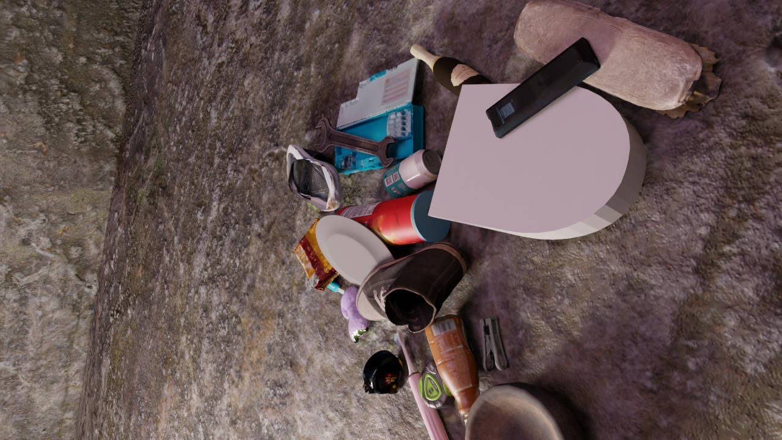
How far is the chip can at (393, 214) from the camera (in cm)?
94.4
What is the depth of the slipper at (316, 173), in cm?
114.0
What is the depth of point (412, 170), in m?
0.90
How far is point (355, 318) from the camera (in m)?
1.03
